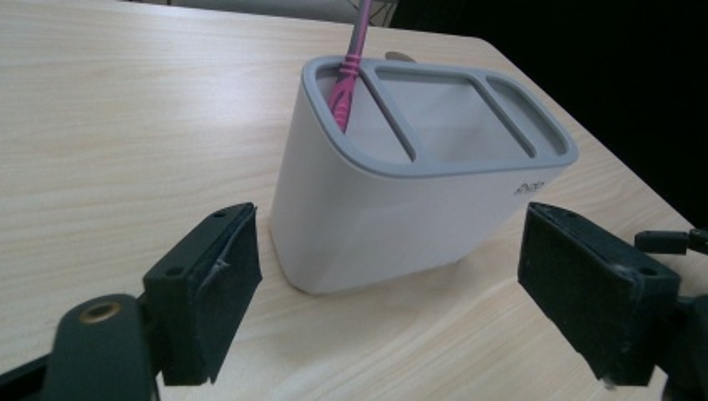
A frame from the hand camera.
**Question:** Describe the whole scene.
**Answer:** A white holder with a grey divided rim stands on a light wood-grain table, with a pink and grey toothbrush-like item in one of its compartments. Two black gripper fingers reach in from the left and right in front of it. The area beyond the table at the upper right is dark.

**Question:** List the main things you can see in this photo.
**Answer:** Holder, toothbrush, table, gripper fingers

**Question:** Estimate the distance from the camera to the holder located at 401,191. Measure in centimetres. Number only.
**Answer:** 14.1

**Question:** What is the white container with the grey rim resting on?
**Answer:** A light wooden-looking table

**Question:** Length of the straight line joining pixel 595,182 and the holder located at 401,191, in centimetres? Number only.
**Answer:** 39.3

**Question:** From the camera's viewpoint, is pixel 471,208 closer in than pixel 127,117? Answer yes or no.
**Answer:** yes

